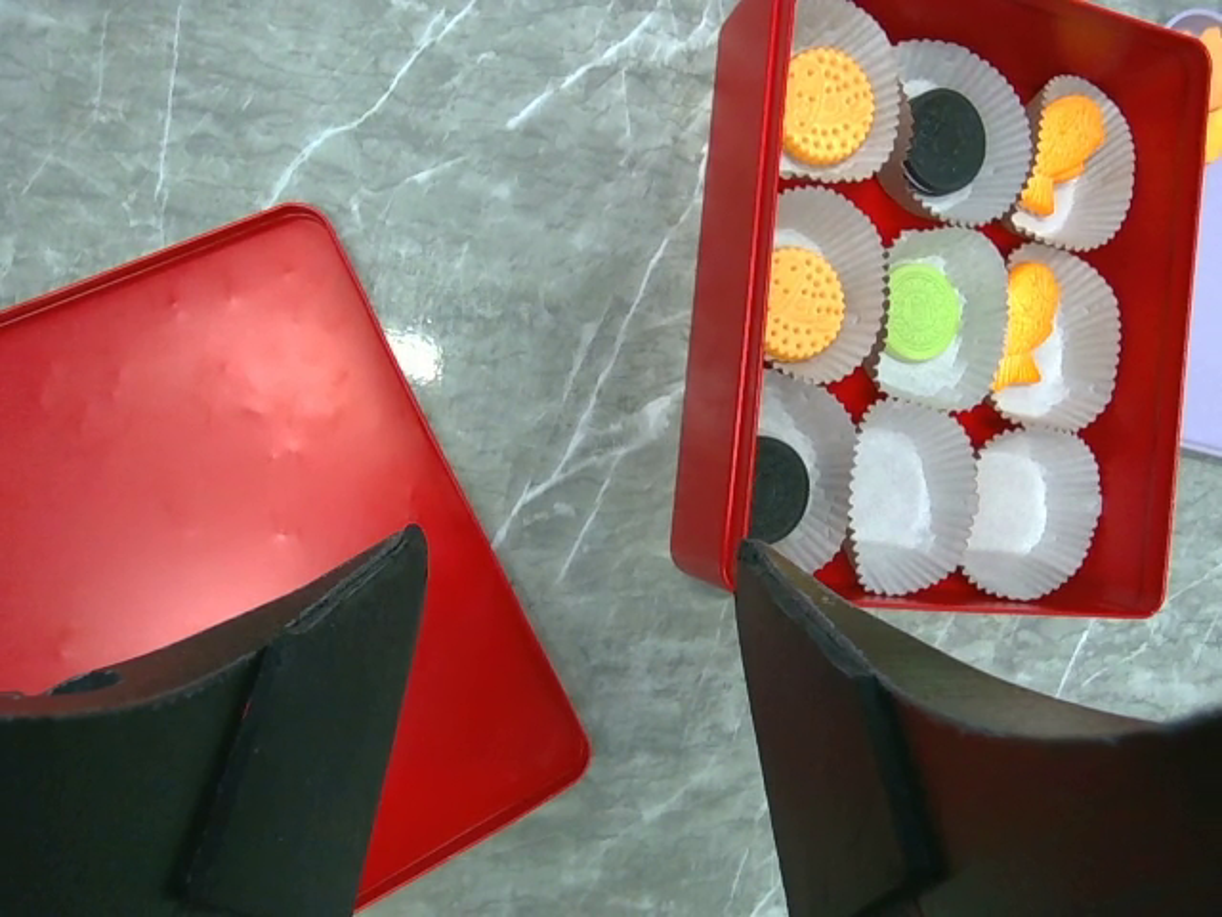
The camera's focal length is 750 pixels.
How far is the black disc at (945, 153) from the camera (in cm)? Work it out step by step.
Physical size ≈ 4.7 cm
Edges: (942, 195), (952, 90)
Apparent size = sqrt((952 - 942)^2 + (195 - 90)^2) = 105 px
Depth = focal length * physical size / apparent size = 750 * 4.7 / 105 = 33.6 cm
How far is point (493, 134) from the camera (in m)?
0.297
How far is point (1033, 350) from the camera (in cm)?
34.9
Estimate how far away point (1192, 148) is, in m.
0.318
